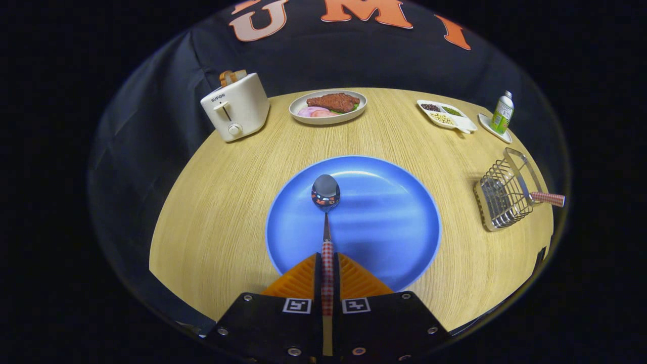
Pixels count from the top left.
- Estimate the distance between the camera and the spot at pixel (429, 188). (in cm)
- Roughly 21.1 centimetres.
- How far is the round wooden table at (222, 202) away from the spot at pixel (201, 120)? (in cm)
- Roughly 75.1 centimetres.
- Looking at this photo, is the blue plate at (394, 222) or the cream toaster at (235, 106) farther from where the picture was taken?
- The cream toaster.
